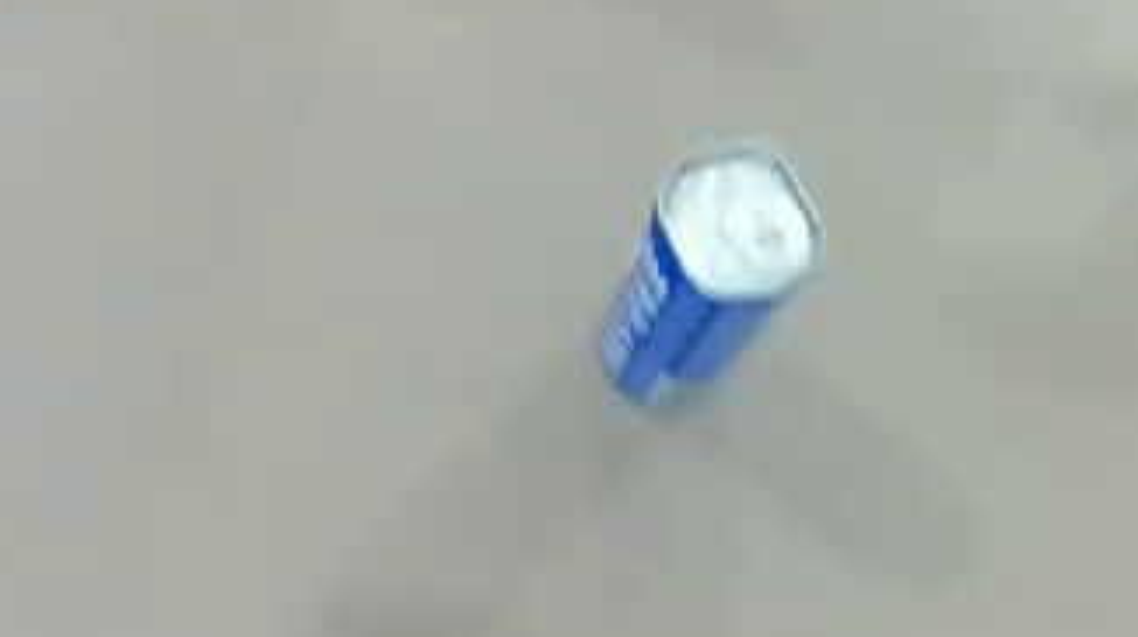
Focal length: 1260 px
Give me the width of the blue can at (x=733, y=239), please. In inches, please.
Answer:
~1.8 in
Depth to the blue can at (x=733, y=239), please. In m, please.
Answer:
~0.374 m
